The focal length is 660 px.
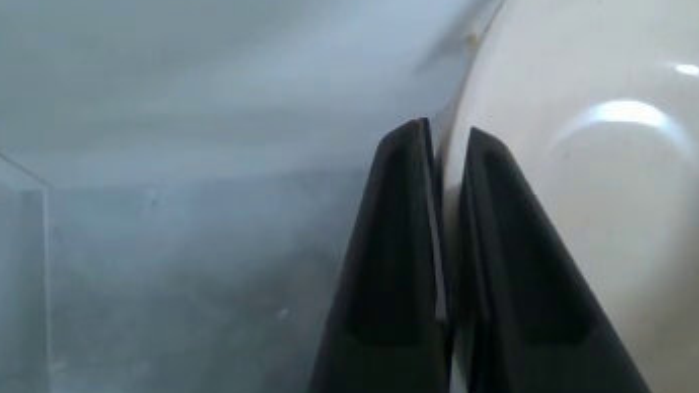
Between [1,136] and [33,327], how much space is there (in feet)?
1.163

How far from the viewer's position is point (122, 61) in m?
0.393

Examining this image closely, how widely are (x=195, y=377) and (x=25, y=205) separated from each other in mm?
308

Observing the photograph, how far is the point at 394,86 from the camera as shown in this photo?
19.84 inches

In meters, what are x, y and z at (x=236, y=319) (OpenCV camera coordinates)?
(-0.154, 0.168, 0.925)

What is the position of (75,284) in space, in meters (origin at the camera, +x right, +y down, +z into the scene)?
(-0.355, 0.115, 0.887)

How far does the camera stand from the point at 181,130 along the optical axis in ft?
1.930

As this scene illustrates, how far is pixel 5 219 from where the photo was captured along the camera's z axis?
75.0 centimetres

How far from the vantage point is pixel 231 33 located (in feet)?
1.189

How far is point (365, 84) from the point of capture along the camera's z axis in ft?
1.606

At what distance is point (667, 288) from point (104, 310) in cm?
83.0

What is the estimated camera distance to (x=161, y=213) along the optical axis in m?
0.919

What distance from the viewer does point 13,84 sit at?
0.421 m

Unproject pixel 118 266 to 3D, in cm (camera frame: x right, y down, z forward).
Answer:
(-30.5, 9.3, 90.1)

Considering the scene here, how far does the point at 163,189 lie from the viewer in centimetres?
92.3
